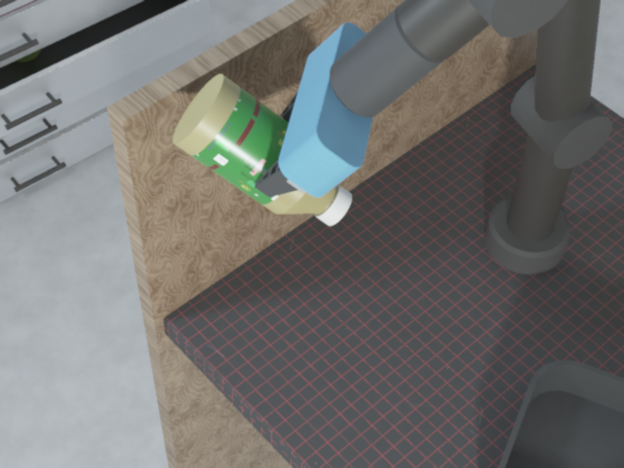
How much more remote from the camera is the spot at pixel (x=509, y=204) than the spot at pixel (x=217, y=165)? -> 12.5 inches
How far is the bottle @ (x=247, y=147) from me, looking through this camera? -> 30.9 inches
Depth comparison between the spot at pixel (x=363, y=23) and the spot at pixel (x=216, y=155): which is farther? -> the spot at pixel (x=363, y=23)
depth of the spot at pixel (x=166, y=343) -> 43.0 inches
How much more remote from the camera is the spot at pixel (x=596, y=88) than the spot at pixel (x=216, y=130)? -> 66.5 inches
